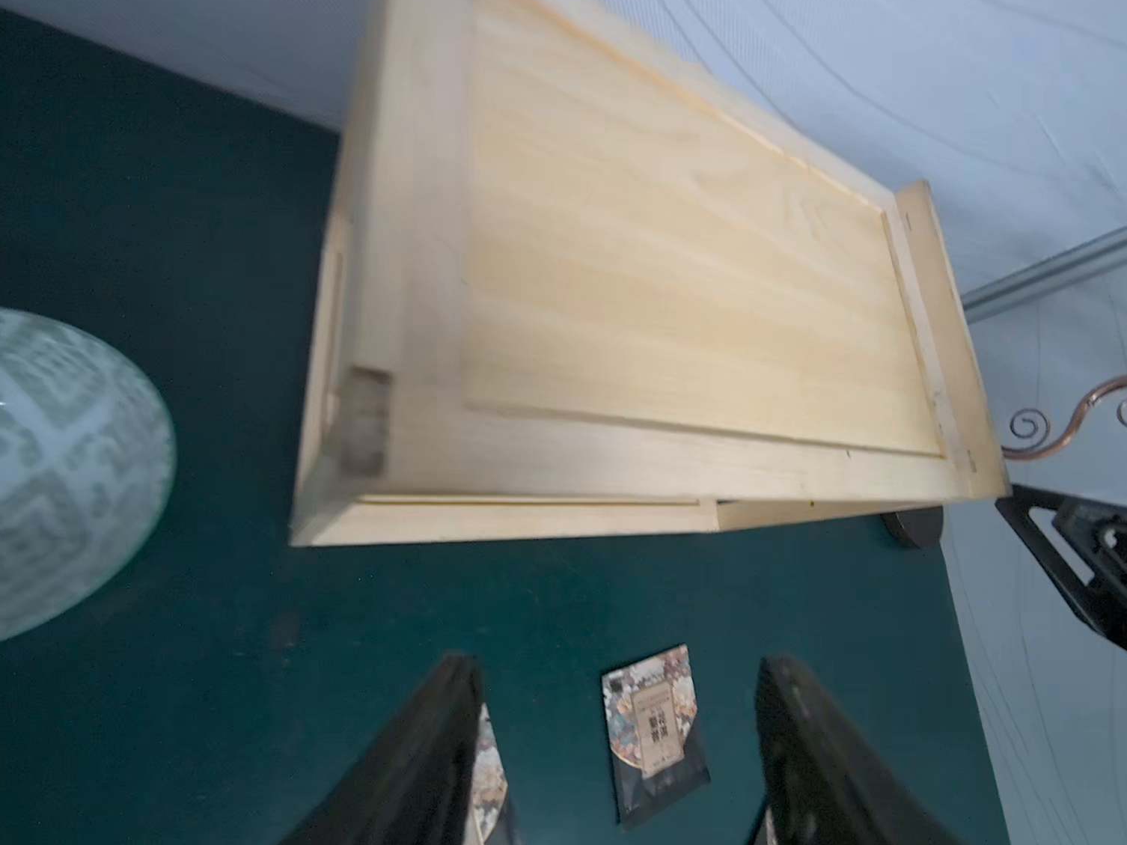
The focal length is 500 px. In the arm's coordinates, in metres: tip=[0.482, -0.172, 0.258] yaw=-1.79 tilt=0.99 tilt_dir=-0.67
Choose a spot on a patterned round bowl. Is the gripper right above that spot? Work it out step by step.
Patterned round bowl: pixel (32, 525)
Spot straight below the gripper: (383, 640)
Gap right in the image ≈ -0.136 m
Gap up in the image ≈ 0.040 m
Image right, in the arm's axes = (cos(yaw), sin(yaw)) = (cos(-1.79), sin(-1.79)) = (-0.217, -0.976)
Image up, in the arm's axes = (-sin(yaw), cos(yaw)) = (0.976, -0.217)
Move = gap right × image right + gap up × image up = -0.136 × (-0.217, -0.976) + 0.040 × (0.976, -0.217) = (0.069, 0.124) m
New position = tip + move = (0.482, -0.172) + (0.069, 0.124) = (0.551, -0.048) m
Distance to move = √(0.069² + 0.124²) = 0.142 m
Lined up (within 0.02 m)? 0.142 ≥ 0.02, so no
